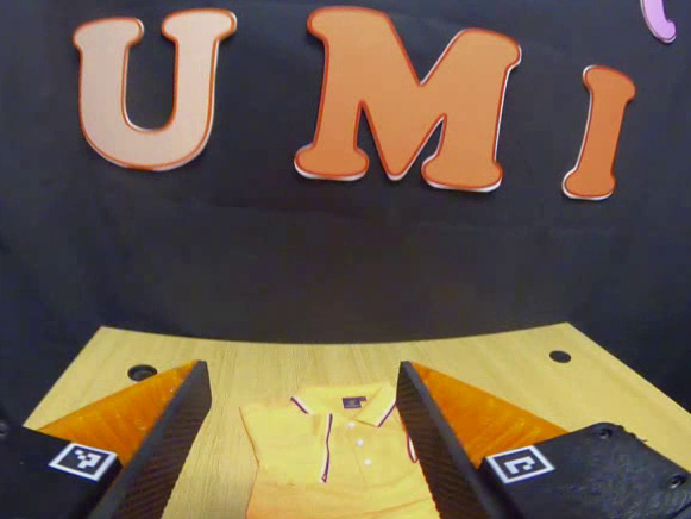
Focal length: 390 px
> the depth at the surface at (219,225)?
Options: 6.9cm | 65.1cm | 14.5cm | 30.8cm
65.1cm
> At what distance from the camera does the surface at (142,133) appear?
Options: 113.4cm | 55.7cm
55.7cm
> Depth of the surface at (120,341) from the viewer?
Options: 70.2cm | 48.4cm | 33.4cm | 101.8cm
70.2cm
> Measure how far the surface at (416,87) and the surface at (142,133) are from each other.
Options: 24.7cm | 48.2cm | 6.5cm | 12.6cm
48.2cm
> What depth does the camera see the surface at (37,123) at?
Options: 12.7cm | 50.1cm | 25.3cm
50.1cm
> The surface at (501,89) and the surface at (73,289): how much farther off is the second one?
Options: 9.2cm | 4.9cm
9.2cm
